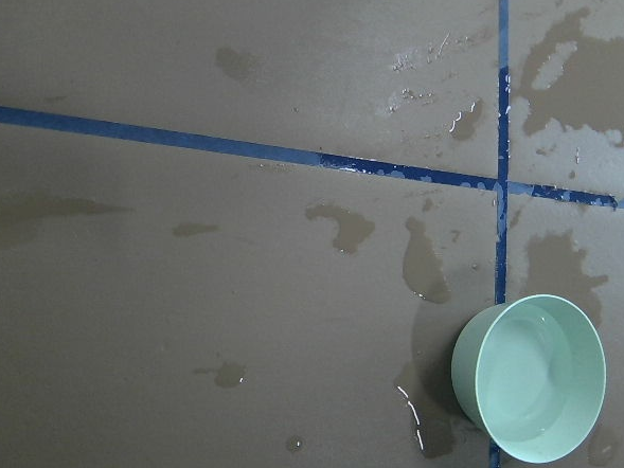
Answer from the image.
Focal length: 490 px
**Find the distance between point (x=601, y=180) and the camera. Answer in millimeters.**
444 millimeters.

**How far does point (x=477, y=183) lie from the point of view of this shot? Answer in millimeters.**
398 millimeters.

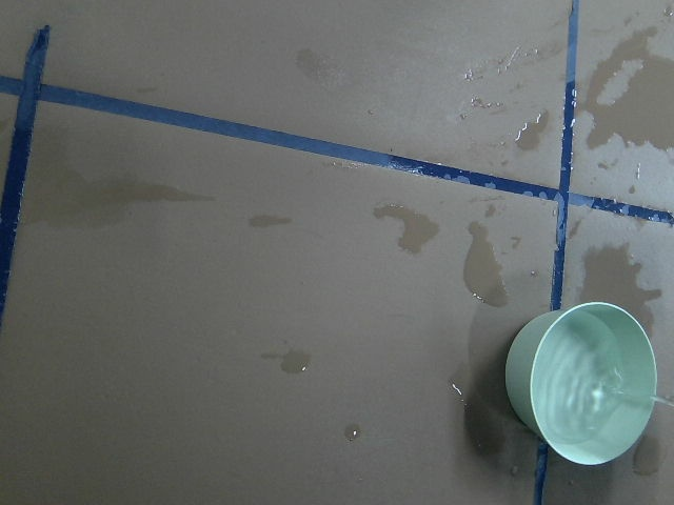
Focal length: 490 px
**Find the distance between point (x=435, y=147) and the camera. Answer in millimeters.**
376 millimeters.

**How far does point (x=145, y=340) lie from the point of view of this shot? Answer in millimeters.**
306 millimeters.

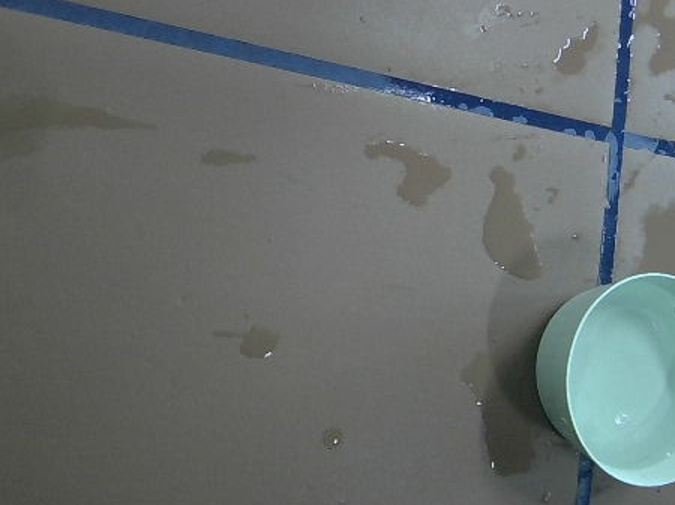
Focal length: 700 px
**Find the distance between point (x=503, y=194) and the camera. Answer in millimeters.**
417 millimeters.

**How far does point (x=30, y=215) lie from the point of view of this shot? Answer in millimeters.**
329 millimeters.

